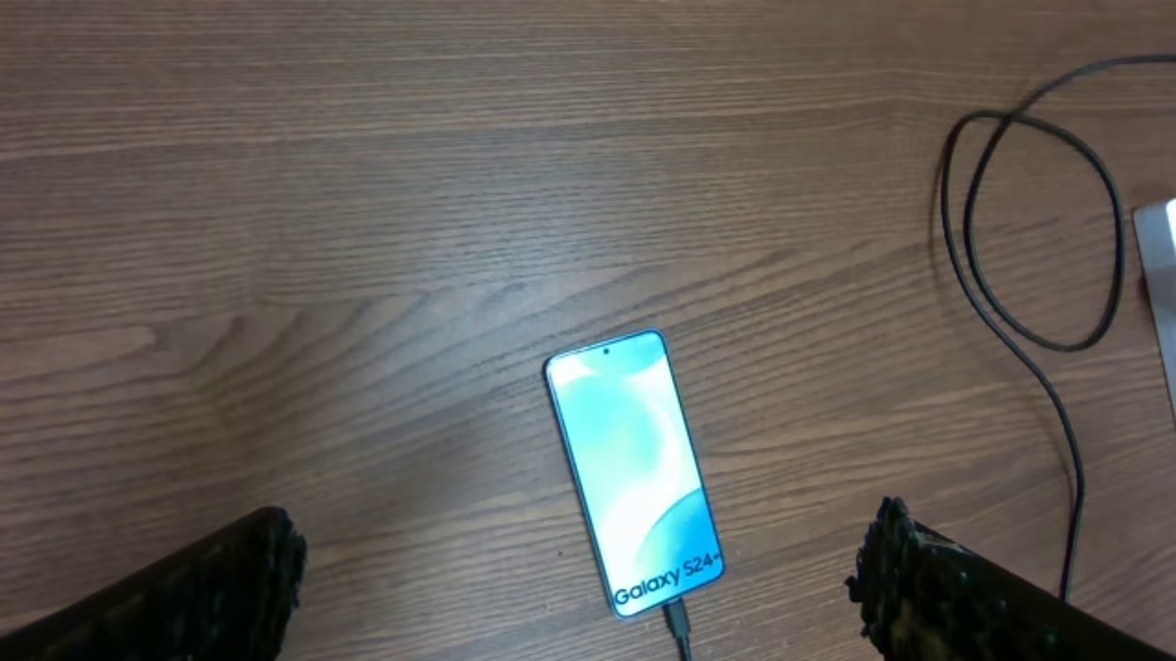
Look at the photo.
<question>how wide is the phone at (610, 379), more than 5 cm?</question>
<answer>yes</answer>
